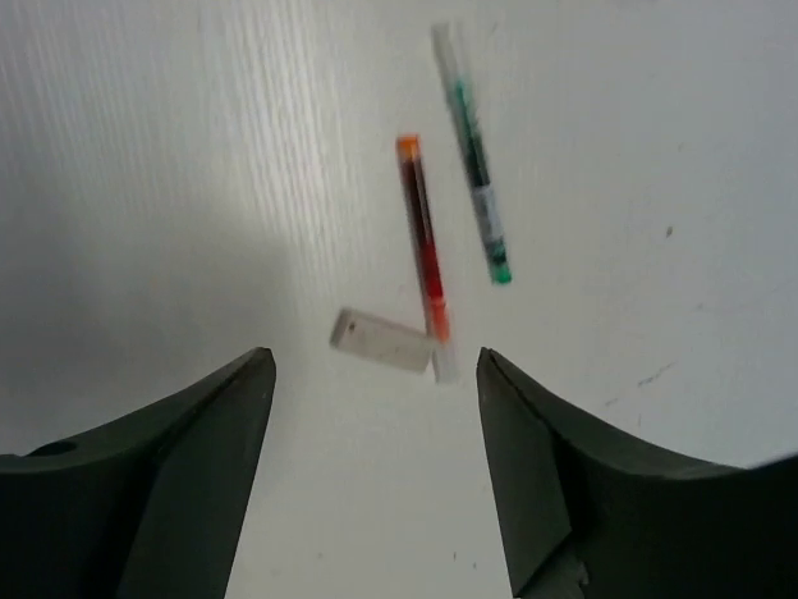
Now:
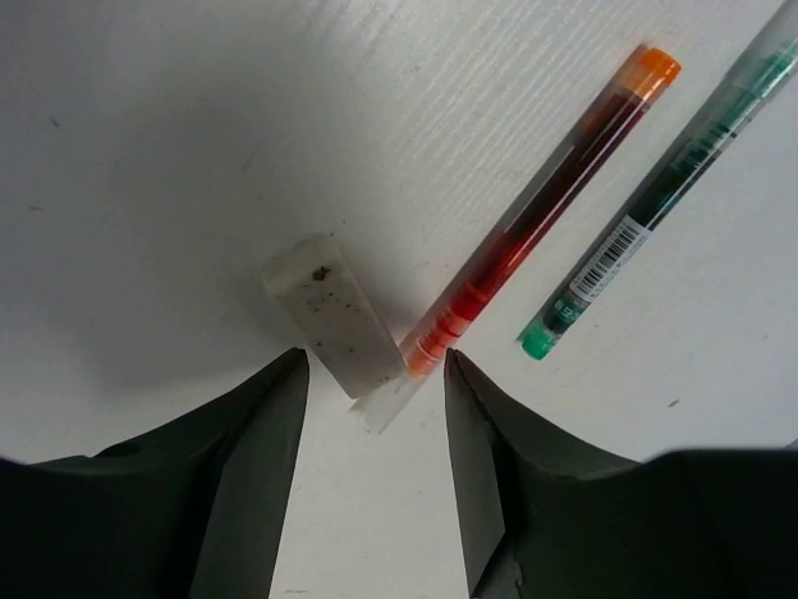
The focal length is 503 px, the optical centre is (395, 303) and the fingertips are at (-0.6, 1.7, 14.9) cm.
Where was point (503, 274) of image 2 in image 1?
[434, 264]
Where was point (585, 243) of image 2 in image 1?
[470, 217]
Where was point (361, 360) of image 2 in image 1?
[407, 351]
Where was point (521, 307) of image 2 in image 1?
[473, 267]
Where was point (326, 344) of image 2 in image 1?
[383, 354]
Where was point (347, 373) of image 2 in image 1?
[405, 361]
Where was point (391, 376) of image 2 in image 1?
[431, 348]
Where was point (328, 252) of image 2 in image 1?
[349, 317]
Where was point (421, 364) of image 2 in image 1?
[442, 331]
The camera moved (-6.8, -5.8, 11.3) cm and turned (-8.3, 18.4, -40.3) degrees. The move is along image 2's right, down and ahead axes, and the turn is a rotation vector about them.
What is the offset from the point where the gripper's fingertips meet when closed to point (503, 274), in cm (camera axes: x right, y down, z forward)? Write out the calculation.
Same point in image 1: (434, 264)
Lens distortion: small
Without the rotation = (434, 264) rotated by (8.3, -18.4, 40.3) degrees = (325, 173)
Disparity in x = 325 - 503 = -178 px
Pixels from centre = 325 - 395 = -70 px
Depth = (focal length · move right - pixels from centre · move ahead) / disparity = (503 · (-6.8) - (-70) · 11.3) / (-178) = (-3420.4 - (-791)) / (-178) = -2629.4 / (-178) = 14.8 cm
Right of the camera = (x - centre x) · depth / focal length = (503 - 395) · 14.8 / 503 = 3.2 cm
Down from the camera = (y - centre y) · depth / focal length = (274 - 303) · 14.8 / 503 = -0.9 cm
Offset = (right, down, depth) - fingertips = (3.2, -0.9, 14.8) - (-0.6, 1.7, 14.9) = (3.8, -2.6, -0.1) cm
If I closed now, would that point be between the fingertips? no
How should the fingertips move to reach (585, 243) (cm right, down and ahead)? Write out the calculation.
Same point in image 1: (470, 217)
Lens distortion: small
Without the rotation = (470, 217) rotated by (8.3, -18.4, 40.3) degrees = (384, 163)
Disparity in x = 384 - 585 = -201 px
Pixels from centre = 384 - 395 = -11 px
Depth = (focal length · move right - pixels from centre · move ahead) / disparity = (503 · (-6.8) - (-11) · 11.3) / (-201) = (-3420.4 - (-124.3)) / (-201) = -3296.1 / (-201) = 16.4 cm
Right of the camera = (x - centre x) · depth / focal length = (585 - 395) · 16.4 / 503 = 6.2 cm
Down from the camera = (y - centre y) · depth / focal length = (243 - 303) · 16.4 / 503 = -2.0 cm
Offset = (right, down, depth) - fingertips = (6.2, -2.0, 16.4) - (-0.6, 1.7, 14.9) = (6.8, -3.7, 1.5) cm
If I closed now, would that point be between the fingertips? no
